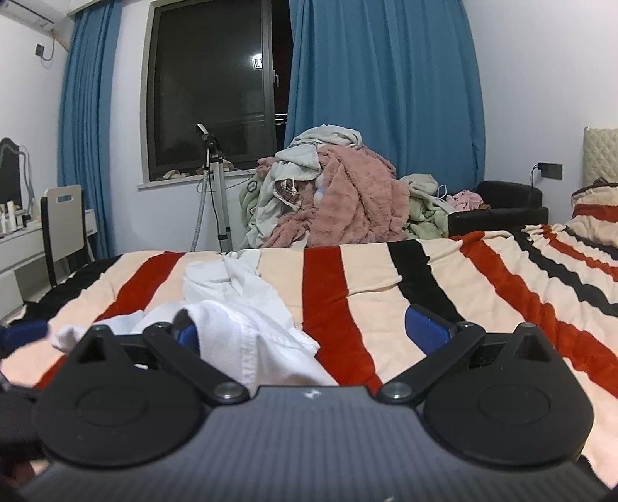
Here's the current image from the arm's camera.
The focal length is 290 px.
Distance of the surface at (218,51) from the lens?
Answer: 1.61 meters
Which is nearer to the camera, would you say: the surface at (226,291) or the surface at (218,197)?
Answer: The surface at (226,291)
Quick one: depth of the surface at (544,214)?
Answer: 1.19 meters
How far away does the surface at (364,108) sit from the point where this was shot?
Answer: 1.66 meters
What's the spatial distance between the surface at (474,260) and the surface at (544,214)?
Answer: 1.07 meters
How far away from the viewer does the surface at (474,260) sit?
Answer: 0.60 meters
